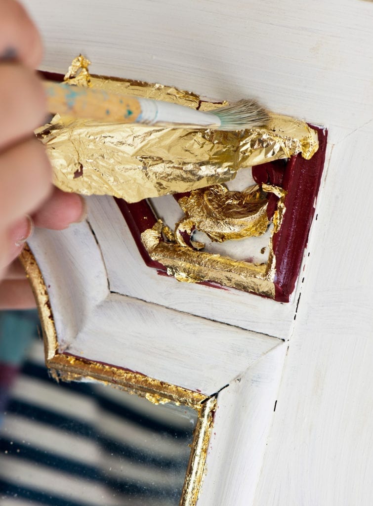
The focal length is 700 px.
which of the burgundy painted recess at (x=293, y=217) and the paintbrush at (x=149, y=109) does the camera see from farther away

burgundy painted recess

does the brush bristles at (x=242, y=116) exceed 60 centimetres in distance from the camera
True or false?

false

depth from camera for the spot at (x=174, y=90)
Answer in cm. Just the number.

25.9

Where along the depth axis is the crinkled gold foil at (x=158, y=146), counting from the camera? Answer in cm. Just the number.

24.2

How far does the camera sit from the spot at (x=281, y=36)? Answer in cm. Just the number.

25.1

The spot at (x=283, y=189) is how far from the camera? Answer in cm. Just the number.

25.5

